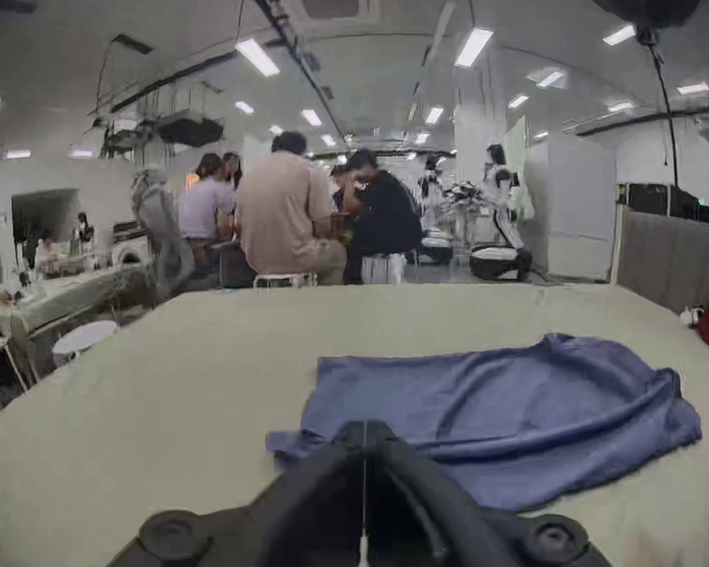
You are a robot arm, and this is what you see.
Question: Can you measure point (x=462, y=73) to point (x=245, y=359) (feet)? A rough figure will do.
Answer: 22 feet.

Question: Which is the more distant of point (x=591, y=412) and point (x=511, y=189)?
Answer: Point (x=511, y=189).

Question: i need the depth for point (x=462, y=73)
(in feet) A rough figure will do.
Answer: 15 feet.

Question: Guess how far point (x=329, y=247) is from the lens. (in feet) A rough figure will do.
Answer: 5 feet.

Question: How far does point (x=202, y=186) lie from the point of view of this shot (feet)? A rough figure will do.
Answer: 5 feet.

